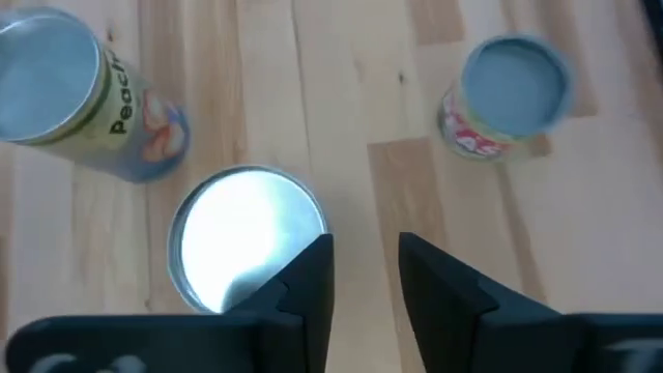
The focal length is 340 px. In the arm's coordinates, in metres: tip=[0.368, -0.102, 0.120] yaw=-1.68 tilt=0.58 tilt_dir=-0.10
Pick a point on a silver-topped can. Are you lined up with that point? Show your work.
Silver-topped can: at (247, 249)
Spot straight below the gripper: (351, 259)
Gap right in the picture ≈ -0.047 m
Gap up in the picture ≈ 0.001 m
Picture right, in the arm's axes = (cos(yaw), sin(yaw)) = (cos(-1.68), sin(-1.68)) = (-0.109, -0.994)
Picture up, in the arm's axes = (-sin(yaw), cos(yaw)) = (0.994, -0.109)
Move = gap right · picture right + gap up · picture up = -0.047 · (-0.109, -0.994) + 0.001 · (0.994, -0.109) = (0.006, 0.047) m
Goal = tip + move = (0.368, -0.102) + (0.006, 0.047) = (0.374, -0.055) m
Length of the move = √(0.006² + 0.047²) = 0.047 m
Lined up (within 0.02 m)? 0.047 ≥ 0.02, so no
